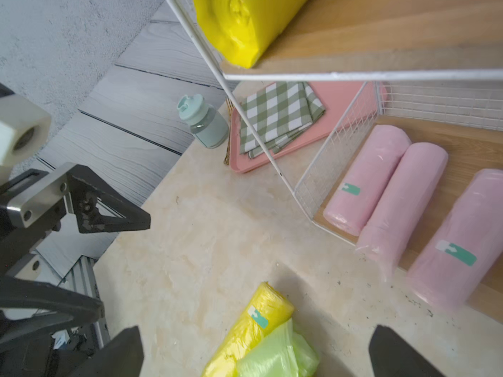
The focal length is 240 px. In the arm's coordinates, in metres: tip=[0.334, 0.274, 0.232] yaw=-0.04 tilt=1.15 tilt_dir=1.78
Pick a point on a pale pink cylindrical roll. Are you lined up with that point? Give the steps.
Pale pink cylindrical roll: pixel (354, 198)
Where the gripper would land if it went straight down: (362, 365)
Offset right in the picture ≈ 0.037 m (measured parallel to the ground, though from here the point appears left of the landing spot)
Offset up in the picture ≈ 0.147 m
Picture right, in the arm's axes = (cos(yaw), sin(yaw)) = (cos(-0.04), sin(-0.04)) = (0.999, -0.040)
Picture up, in the arm's axes = (-sin(yaw), cos(yaw)) = (0.040, 0.999)
Move = offset right · picture right + offset up · picture up = 0.037 · (0.999, -0.040) + 0.147 · (0.040, 0.999) = (0.043, 0.145) m
Target = tip + move = (0.334, 0.274) + (0.043, 0.145) = (0.377, 0.419) m
Distance to move = √(0.043² + 0.145²) = 0.151 m
Lined up (within 0.02 m)? 0.151 ≥ 0.02, so no
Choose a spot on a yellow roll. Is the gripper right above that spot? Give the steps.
Yellow roll: pixel (247, 0)
Where the gripper would land if it went straight down: (362, 365)
Offset right in the picture ≈ 0.026 m (measured parallel to the ground, though from here the point appears left of the landing spot)
Offset up in the picture ≈ 0.119 m
Picture right, in the arm's axes = (cos(yaw), sin(yaw)) = (cos(-0.04), sin(-0.04)) = (0.999, -0.040)
Picture up, in the arm's axes = (-sin(yaw), cos(yaw)) = (0.040, 0.999)
Move = offset right · picture right + offset up · picture up = 0.026 · (0.999, -0.040) + 0.119 · (0.040, 0.999) = (0.031, 0.118) m
Target = tip + move = (0.334, 0.274) + (0.031, 0.118) = (0.365, 0.392) m
Distance to move = √(0.031² + 0.118²) = 0.122 m
Lined up (within 0.02 m)? 0.122 ≥ 0.02, so no
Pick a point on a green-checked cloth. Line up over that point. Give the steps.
Green-checked cloth: pixel (282, 109)
Where the gripper would land if it went straight down: (362, 365)
Offset right in the picture ≈ -0.052 m
Offset up in the picture ≈ 0.401 m
Picture right, in the arm's axes = (cos(yaw), sin(yaw)) = (cos(-0.04), sin(-0.04)) = (0.999, -0.040)
Picture up, in the arm's axes = (-sin(yaw), cos(yaw)) = (0.040, 0.999)
Move = offset right · picture right + offset up · picture up = -0.052 · (0.999, -0.040) + 0.401 · (0.040, 0.999) = (-0.036, 0.403) m
Target = tip + move = (0.334, 0.274) + (-0.036, 0.403) = (0.298, 0.677) m
Distance to move = √((-0.036)² + 0.403²) = 0.405 m
Lined up already (within 0.02 m)? 0.405 ≥ 0.02, so no
